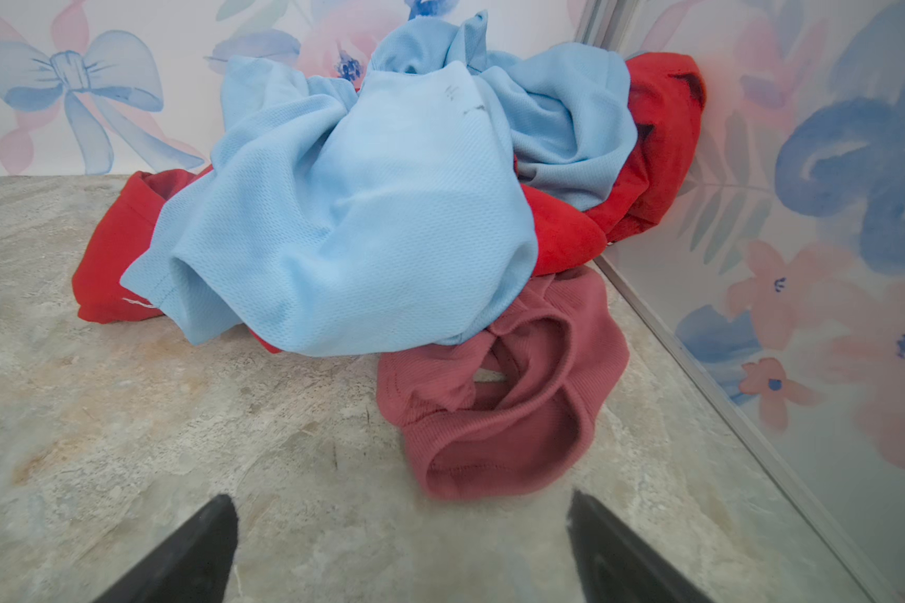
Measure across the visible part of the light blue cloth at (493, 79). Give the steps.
Real size ≈ 21.5 cm
Edges: (395, 30), (632, 149)
Size in pixels = √((632 − 395)² + (149 − 30)²) = 265 px
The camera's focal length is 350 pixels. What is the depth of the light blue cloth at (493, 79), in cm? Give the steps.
Distance from the camera = focal length × real size / size in pixels = 350 × 21.5 / 265 = 28.4 cm
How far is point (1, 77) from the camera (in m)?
0.313
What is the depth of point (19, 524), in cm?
15.6
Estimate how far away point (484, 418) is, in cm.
16.2
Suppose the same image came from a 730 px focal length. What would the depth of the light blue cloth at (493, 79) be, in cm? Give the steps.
Distance from the camera = focal length × real size / size in pixels = 730 × 21.5 / 265 = 59.2 cm
